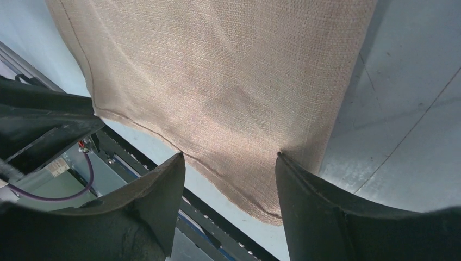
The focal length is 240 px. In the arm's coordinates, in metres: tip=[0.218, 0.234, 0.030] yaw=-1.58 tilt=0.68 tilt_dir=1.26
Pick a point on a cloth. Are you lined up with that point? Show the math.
Cloth: pixel (219, 73)
Where the gripper would land if it went straight down: (242, 145)
Gap right in the image: about -0.019 m
Gap up in the image: about 0.046 m
Image right, in the arm's axes = (cos(yaw), sin(yaw)) = (cos(-1.58), sin(-1.58)) = (-0.009, -1.000)
Image up, in the arm's axes = (-sin(yaw), cos(yaw)) = (1.000, -0.009)
Move = gap right * image right + gap up * image up = -0.019 * (-0.009, -1.000) + 0.046 * (1.000, -0.009) = (0.046, 0.019) m
New position = tip + move = (0.218, 0.234) + (0.046, 0.019) = (0.264, 0.253) m
Length of the move = sqrt(0.046^2 + 0.019^2) = 0.050 m
Lined up (within 0.02 m)? 0.050 >= 0.02, so no
